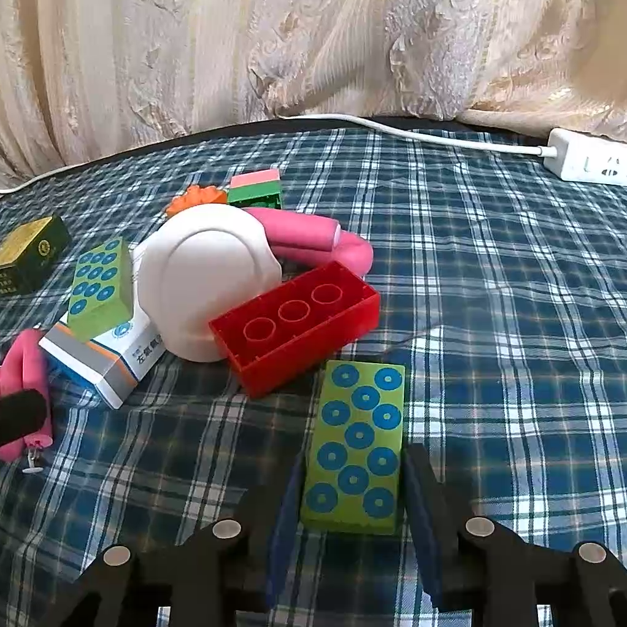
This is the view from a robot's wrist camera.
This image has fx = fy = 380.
Q1. Seen from the camera, does reaching the white lid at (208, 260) from its right put the hand between the green dotted block at (355, 451) and the white lid?
A1. yes

Q2. Always grabbing the leftmost remaining item in view, which of the white lid or the green dotted block at (355, 451) gets picked second?
A2. the green dotted block

Q3. The plaid cloth at (580, 338) sits toward which compass direction, east or west, if this photo was taken with the camera level and looking north?
A3. east

Q4. Turned upside down by a half turn, would the image show the plaid cloth at (580, 338) in its left half?
A4. yes

Q5. Rejecting the object shown higher in the frame, which of the white lid or the green dotted block at (355, 451) would be chosen?
A5. the green dotted block

